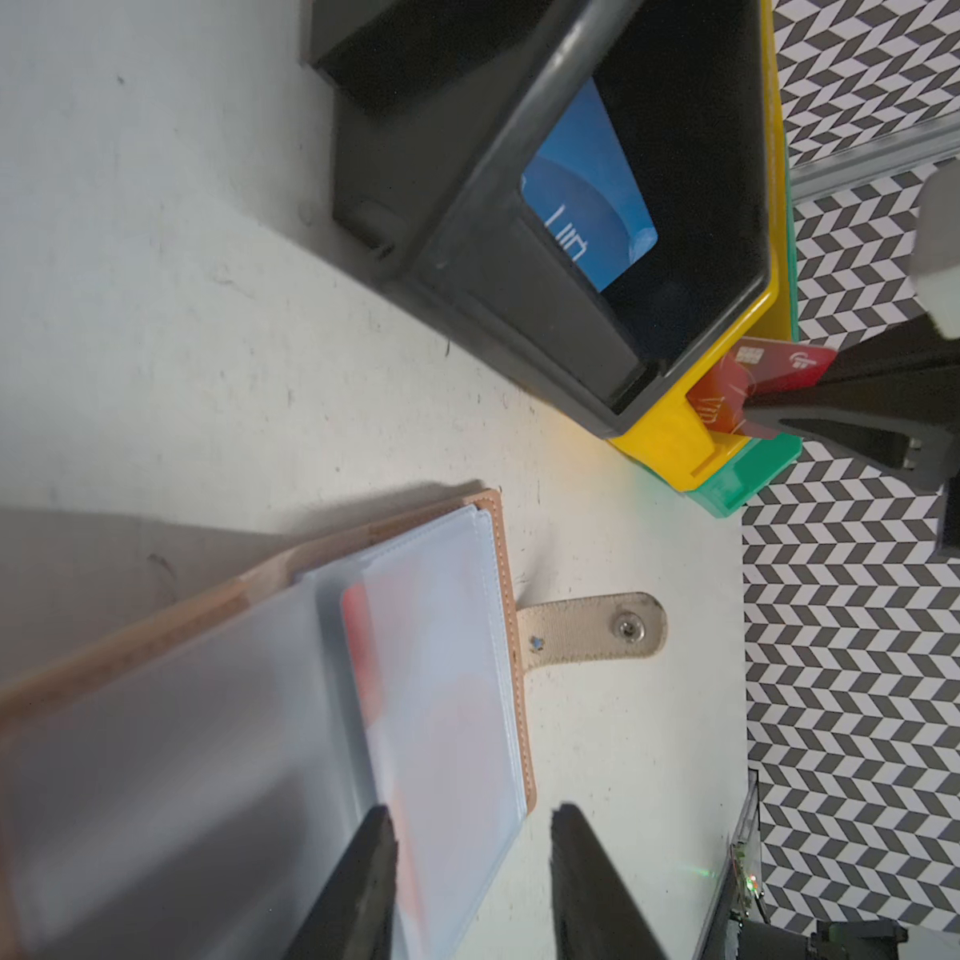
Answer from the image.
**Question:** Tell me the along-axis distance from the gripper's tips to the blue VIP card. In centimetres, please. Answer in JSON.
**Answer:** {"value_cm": 9.7}

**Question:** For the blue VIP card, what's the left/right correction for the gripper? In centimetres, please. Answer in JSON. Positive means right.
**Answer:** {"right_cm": 3.5}

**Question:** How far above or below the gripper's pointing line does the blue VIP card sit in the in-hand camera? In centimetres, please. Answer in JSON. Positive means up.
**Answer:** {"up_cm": 9.4}

